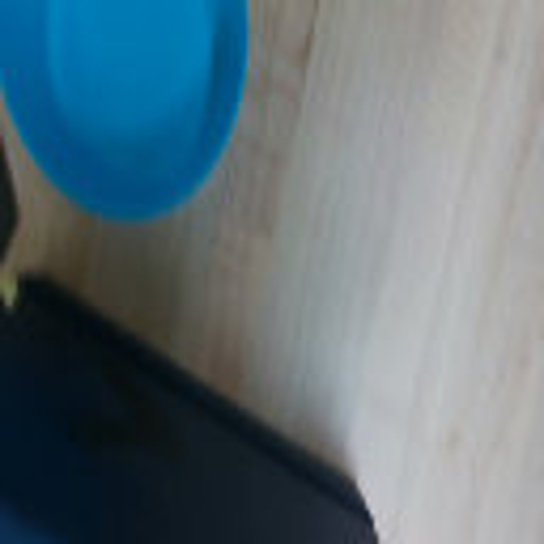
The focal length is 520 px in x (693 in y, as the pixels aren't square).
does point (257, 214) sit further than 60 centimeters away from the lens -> No
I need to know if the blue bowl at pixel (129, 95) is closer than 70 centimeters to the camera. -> Yes
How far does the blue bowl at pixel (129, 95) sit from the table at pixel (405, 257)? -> 16.9 centimeters
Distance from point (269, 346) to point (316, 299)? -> 3.3 centimeters
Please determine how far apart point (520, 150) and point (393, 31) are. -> 8.7 centimeters
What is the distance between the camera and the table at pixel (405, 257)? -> 29.8 centimeters
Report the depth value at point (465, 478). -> 30.9 centimeters
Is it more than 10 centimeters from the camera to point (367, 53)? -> Yes
